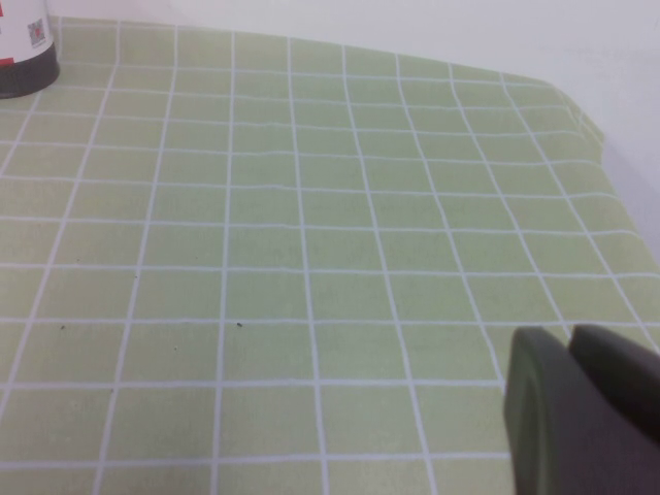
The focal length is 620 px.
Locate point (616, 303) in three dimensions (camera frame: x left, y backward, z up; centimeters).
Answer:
(-18.4, -38.9, -3.1)

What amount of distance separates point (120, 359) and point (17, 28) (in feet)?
0.90

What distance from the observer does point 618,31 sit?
1.743 ft

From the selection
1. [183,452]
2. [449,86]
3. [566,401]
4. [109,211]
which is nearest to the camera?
[566,401]

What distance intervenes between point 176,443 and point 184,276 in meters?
0.10

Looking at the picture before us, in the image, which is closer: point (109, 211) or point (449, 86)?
point (109, 211)

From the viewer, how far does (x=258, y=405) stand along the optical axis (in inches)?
11.91

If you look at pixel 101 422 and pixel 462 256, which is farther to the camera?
pixel 462 256

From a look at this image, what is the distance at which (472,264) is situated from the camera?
39.7 cm

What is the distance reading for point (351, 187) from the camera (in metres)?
0.44

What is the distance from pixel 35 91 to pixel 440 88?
1.074 feet

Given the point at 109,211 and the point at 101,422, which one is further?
the point at 109,211

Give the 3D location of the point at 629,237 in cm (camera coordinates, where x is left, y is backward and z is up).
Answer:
(-21.5, -43.6, 1.2)

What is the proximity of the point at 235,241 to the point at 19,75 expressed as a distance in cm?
22.3

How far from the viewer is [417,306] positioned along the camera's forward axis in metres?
0.36

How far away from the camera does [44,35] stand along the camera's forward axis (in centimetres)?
46.6

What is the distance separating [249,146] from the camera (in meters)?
0.46

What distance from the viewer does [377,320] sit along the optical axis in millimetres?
353

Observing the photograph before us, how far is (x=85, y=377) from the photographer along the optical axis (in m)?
0.30

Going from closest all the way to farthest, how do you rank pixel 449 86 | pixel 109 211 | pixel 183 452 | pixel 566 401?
pixel 566 401, pixel 183 452, pixel 109 211, pixel 449 86

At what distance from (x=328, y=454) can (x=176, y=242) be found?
161 millimetres

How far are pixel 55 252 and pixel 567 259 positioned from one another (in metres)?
0.32

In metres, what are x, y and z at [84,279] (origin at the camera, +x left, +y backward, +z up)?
(0.131, -0.346, -0.014)
